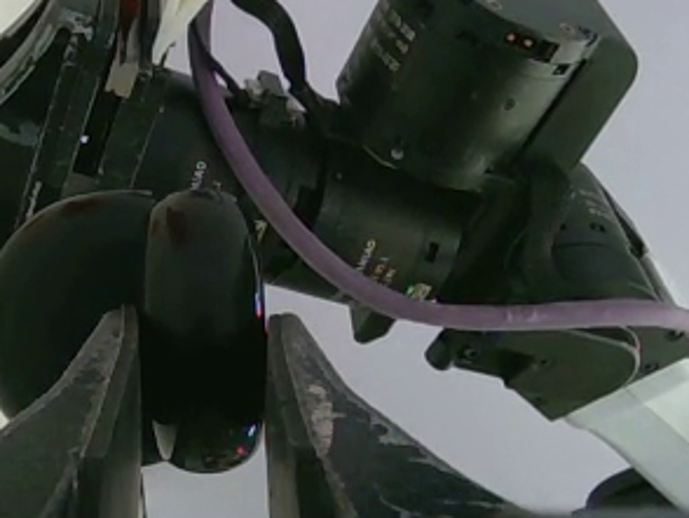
Give me the range from the camera to the black charging case at pixel [200, 263].
Answer: 13.7 cm
Please tell me the depth of the point at [490, 174] as seen from the camera.
Answer: 27.3 cm
closer one? the point at [247, 270] / the point at [680, 33]
Answer: the point at [247, 270]
I want the depth gap: how far behind the point at [92, 48] is the point at [535, 439]?
Answer: 65.0 cm
Identify the one closer to the camera: the point at [399, 355] or the point at [430, 305].
Answer: the point at [430, 305]
Can you measure the black charging case at pixel [200, 263] to the point at [535, 439]?
Answer: 77.8 cm
